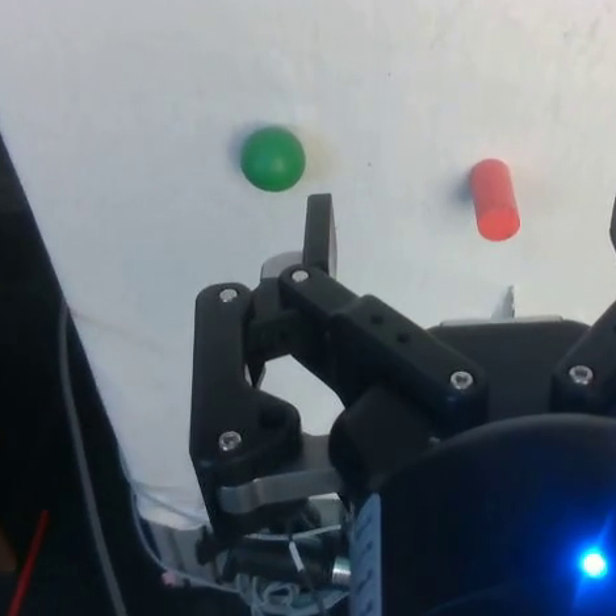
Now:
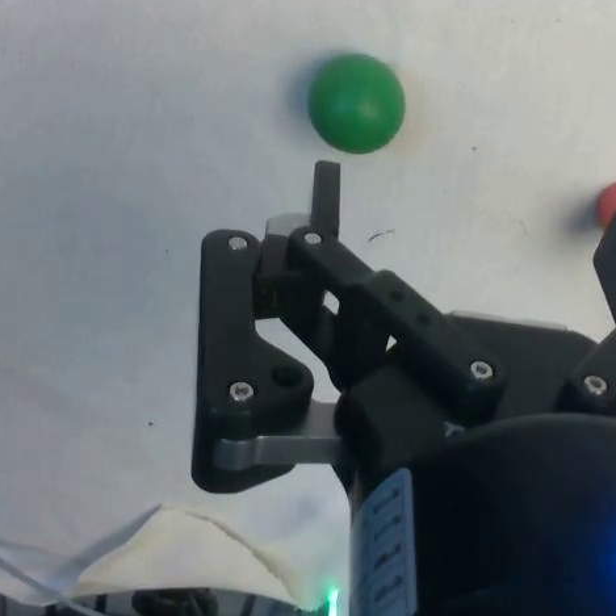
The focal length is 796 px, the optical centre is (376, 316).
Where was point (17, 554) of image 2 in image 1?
[169, 495]
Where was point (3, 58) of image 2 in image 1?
[60, 176]
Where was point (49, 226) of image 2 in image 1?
[119, 271]
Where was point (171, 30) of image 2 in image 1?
[152, 137]
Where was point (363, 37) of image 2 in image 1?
[269, 112]
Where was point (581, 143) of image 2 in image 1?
[441, 143]
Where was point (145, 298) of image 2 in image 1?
[193, 305]
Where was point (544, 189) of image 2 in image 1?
[429, 178]
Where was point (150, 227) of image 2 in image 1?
[180, 259]
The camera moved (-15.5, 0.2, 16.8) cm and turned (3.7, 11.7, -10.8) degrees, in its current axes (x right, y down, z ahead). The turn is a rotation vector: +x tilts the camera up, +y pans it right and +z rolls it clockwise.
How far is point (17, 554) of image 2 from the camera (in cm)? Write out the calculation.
In image 1: (169, 495)
Lens distortion: small
Without the rotation = (169, 495) rotated by (-3.7, -11.7, 10.8) degrees = (-61, 504)
Parallax in x = -61 - 17 = -78 px
Pixels from centre = -61 - 376 = -437 px
Depth = (focal length * move right - pixels from centre * move ahead) / parallax = (796 * (-15.5) - (-437) * 16.8) / (-78) = (-12338 - (-7341.6)) / (-78) = -4996.4 / (-78) = 64.1 cm
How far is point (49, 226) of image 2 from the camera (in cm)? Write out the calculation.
In image 1: (119, 271)
Lens distortion: small
Without the rotation = (119, 271) rotated by (-3.7, -11.7, 10.8) degrees = (-64, 253)
Parallax in x = -64 - 49 = -113 px
Pixels from centre = -64 - 376 = -440 px
Depth = (focal length * move right - pixels from centre * move ahead) / parallax = (796 * (-15.5) - (-440) * 16.8) / (-113) = (-12338 - (-7392)) / (-113) = -4946 / (-113) = 43.8 cm
